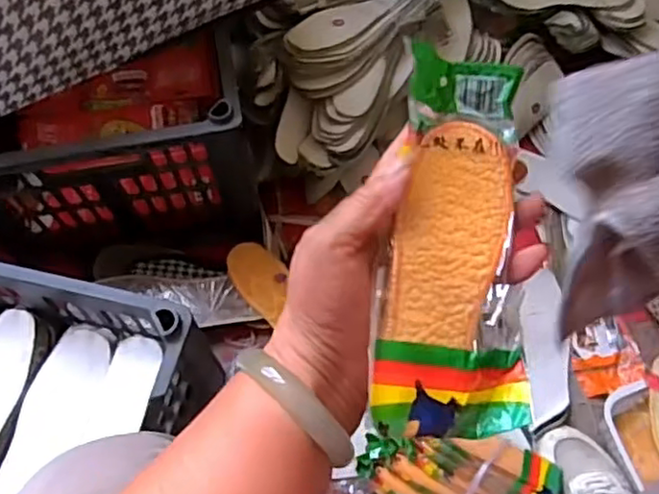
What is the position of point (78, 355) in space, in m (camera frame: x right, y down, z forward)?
(-0.252, 0.108, 0.653)

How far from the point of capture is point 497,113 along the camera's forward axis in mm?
353

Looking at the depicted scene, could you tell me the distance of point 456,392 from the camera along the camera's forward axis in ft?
1.009

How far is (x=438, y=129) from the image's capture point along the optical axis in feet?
1.113

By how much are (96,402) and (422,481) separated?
0.357 metres

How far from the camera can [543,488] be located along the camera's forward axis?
71.1cm

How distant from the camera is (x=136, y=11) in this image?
0.654 metres

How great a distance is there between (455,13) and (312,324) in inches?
29.29

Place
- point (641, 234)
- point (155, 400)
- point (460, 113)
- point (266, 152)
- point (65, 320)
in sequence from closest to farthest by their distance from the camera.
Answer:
1. point (641, 234)
2. point (460, 113)
3. point (155, 400)
4. point (65, 320)
5. point (266, 152)

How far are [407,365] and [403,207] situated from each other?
0.077 metres

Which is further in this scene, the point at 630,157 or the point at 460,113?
the point at 460,113

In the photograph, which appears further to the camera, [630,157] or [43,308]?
[43,308]

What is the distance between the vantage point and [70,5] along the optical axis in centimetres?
60.7

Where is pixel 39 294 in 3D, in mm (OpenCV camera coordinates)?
(-286, 47, 644)

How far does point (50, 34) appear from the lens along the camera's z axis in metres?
0.624

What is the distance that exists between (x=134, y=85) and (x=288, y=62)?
270 mm

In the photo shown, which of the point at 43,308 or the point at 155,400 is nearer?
the point at 155,400

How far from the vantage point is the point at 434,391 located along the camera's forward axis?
1.001 feet

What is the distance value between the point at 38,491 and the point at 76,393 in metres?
0.318

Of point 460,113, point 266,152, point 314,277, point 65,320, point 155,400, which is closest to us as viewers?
point 314,277

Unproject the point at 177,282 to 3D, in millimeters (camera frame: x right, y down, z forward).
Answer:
(-200, 46, 855)

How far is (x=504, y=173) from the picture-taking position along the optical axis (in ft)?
1.124

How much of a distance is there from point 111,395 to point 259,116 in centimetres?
39.7
